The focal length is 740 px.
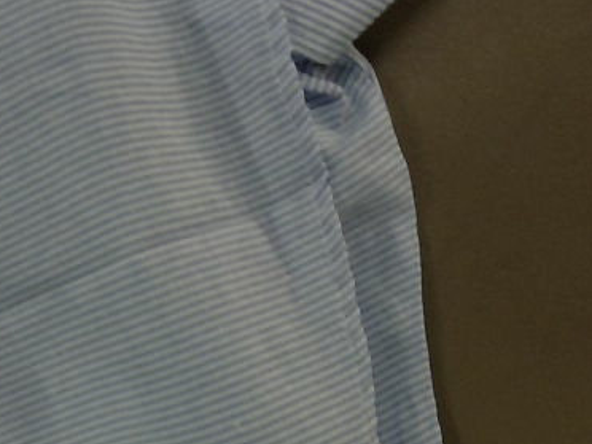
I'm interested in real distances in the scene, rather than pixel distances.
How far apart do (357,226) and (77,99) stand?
0.085 m

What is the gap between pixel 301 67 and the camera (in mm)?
215

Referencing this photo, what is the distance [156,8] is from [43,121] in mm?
44

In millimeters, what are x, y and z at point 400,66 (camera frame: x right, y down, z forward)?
(30, -45, 218)

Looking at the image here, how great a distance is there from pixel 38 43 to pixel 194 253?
7.2 centimetres

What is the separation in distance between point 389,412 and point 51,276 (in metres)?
0.103

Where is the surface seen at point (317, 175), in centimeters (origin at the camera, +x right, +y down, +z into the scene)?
(0.6, -1.3, 20.5)

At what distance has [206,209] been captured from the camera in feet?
0.653

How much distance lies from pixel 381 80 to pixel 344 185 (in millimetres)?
34

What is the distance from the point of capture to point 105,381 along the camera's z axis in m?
0.198

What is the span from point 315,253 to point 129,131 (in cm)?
6.0

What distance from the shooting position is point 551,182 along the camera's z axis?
0.210 m

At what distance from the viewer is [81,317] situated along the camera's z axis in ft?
0.656

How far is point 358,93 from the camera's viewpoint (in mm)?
215

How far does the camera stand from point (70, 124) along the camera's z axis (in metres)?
0.199

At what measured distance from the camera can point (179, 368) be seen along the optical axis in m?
0.193

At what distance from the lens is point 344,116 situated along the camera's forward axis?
0.700 ft

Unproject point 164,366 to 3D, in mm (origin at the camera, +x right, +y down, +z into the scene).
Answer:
(-35, 39, 194)
